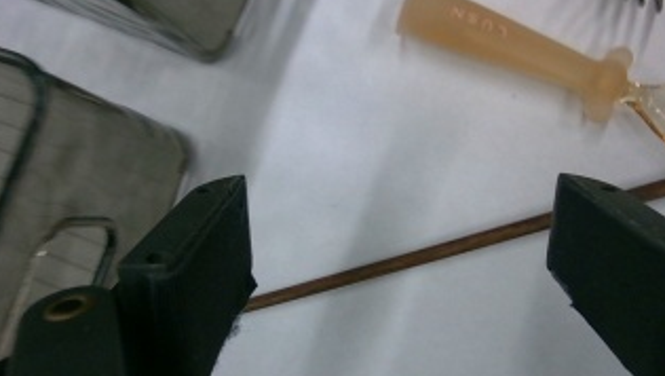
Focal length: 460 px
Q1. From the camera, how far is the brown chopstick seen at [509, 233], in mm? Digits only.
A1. 156

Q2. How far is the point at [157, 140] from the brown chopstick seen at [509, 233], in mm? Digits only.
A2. 123

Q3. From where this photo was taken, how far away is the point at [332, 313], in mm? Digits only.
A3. 165

